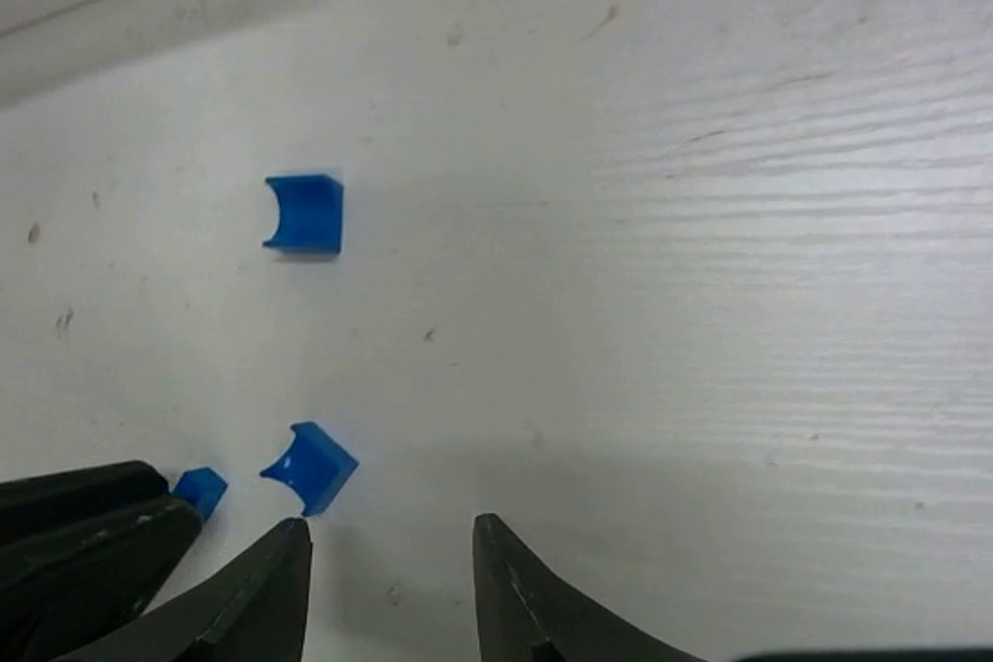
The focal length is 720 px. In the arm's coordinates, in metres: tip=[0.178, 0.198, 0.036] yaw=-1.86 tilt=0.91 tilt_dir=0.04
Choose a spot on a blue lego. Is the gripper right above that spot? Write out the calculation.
Blue lego: pixel (313, 468)
Where the gripper would land: (422, 520)
Offset right in the image ≈ -0.025 m
Offset up in the image ≈ 0.013 m
Image right, in the arm's axes = (cos(yaw), sin(yaw)) = (cos(-1.86), sin(-1.86)) = (-0.285, -0.958)
Image up, in the arm's axes = (-sin(yaw), cos(yaw)) = (0.958, -0.285)
Move = offset right × image right + offset up × image up = -0.025 × (-0.285, -0.958) + 0.013 × (0.958, -0.285) = (0.020, 0.020) m
Target = tip + move = (0.178, 0.198) + (0.020, 0.020) = (0.198, 0.218) m
Distance to move = √(0.020² + 0.020²) = 0.028 m
Lined up (within 0.02 m)? 0.028 ≥ 0.02, so no
